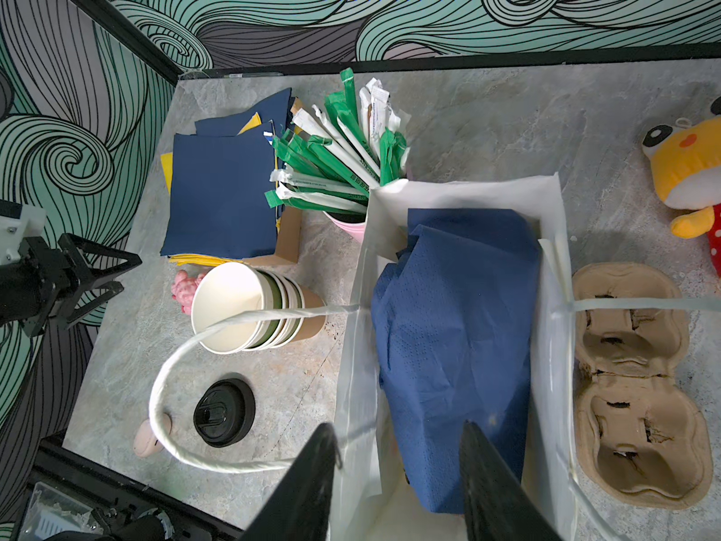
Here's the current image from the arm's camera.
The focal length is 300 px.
depth to the crumpled navy paper napkin located at x=456, y=328:
6.8in.
the spot at x=244, y=443 camera range:
19.2in.
lens-to-spot at x=148, y=270 distance:
24.8in.
distance from the spot at x=247, y=507 to the crumpled navy paper napkin located at x=456, y=328:
18.4in.
viewer distance to the spot at x=213, y=25:
23.4in.
